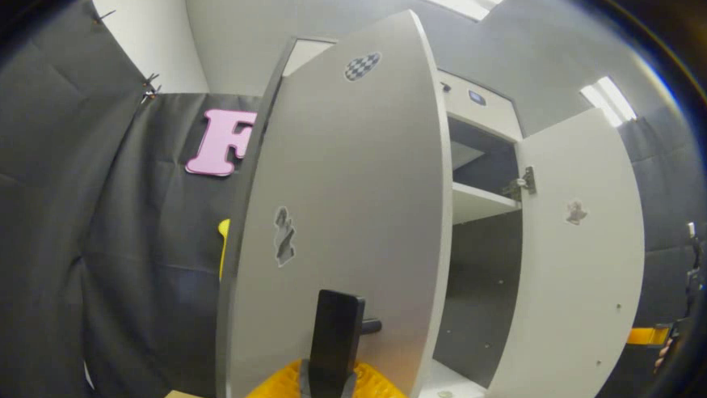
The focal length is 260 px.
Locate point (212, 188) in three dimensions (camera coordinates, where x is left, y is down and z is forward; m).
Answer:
(0.468, -0.052, 0.777)

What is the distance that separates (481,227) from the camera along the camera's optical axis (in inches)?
21.68

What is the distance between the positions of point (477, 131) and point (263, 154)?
0.415 metres

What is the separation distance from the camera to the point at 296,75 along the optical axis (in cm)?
31.2

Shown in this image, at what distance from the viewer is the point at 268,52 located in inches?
73.46

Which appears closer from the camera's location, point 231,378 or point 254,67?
point 231,378

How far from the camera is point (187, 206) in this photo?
2.391 feet

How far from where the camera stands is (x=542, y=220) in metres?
0.374

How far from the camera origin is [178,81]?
4.933 feet

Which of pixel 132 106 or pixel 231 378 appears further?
pixel 132 106

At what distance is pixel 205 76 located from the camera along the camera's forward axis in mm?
2053

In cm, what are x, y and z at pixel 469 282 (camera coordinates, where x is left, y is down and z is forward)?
(-28.0, 21.1, 53.9)

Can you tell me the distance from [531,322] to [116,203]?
1.213m

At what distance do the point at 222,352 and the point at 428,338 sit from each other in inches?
9.35

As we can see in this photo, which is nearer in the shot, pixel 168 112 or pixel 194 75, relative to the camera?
pixel 168 112

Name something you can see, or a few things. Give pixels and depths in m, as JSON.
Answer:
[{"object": "cabinet", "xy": [477, 107], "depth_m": 0.412}, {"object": "shelf", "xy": [481, 201], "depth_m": 0.434}]

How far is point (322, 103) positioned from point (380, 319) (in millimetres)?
224

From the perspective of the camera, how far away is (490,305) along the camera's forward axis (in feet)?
1.468
